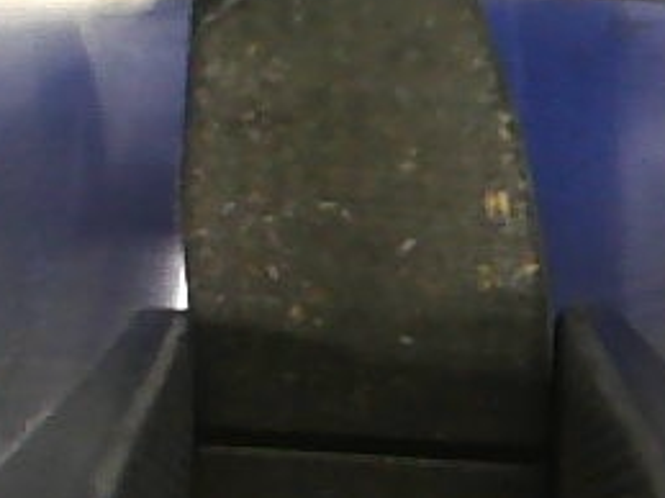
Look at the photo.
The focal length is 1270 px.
The 3D distance between the spot at pixel [119, 211] and the spot at pixel [442, 26] comes to 45.6 cm.
By my estimate, the spot at pixel [119, 211] is 55.6 cm from the camera.
The range from the camera to the spot at pixel [442, 26] is 11.1 cm.
The distance from the spot at pixel [645, 453] to the spot at pixel [394, 70] is 4.0 cm.
